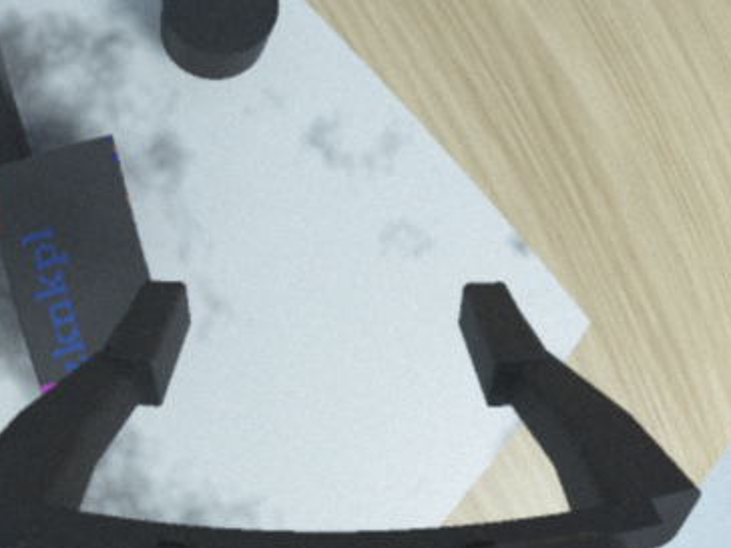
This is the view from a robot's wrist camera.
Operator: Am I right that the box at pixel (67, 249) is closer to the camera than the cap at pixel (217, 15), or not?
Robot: yes
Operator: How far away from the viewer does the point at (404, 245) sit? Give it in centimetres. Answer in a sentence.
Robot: Seen from the camera, the point at (404, 245) lies at a depth of 21.3 centimetres.
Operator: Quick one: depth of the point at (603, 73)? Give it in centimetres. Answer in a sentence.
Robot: Measured from the camera, the point at (603, 73) is 25.9 centimetres away.
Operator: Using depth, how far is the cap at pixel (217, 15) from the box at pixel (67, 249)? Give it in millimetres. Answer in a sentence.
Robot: A straight line from the cap at pixel (217, 15) to the box at pixel (67, 249) would be 92 millimetres long.
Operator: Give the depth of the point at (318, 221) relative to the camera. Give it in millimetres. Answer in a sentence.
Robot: Looking through the camera, the point at (318, 221) is about 202 millimetres away.
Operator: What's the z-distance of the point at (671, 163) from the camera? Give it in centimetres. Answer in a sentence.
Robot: The estimated depth of the point at (671, 163) from the camera is 27.3 centimetres.
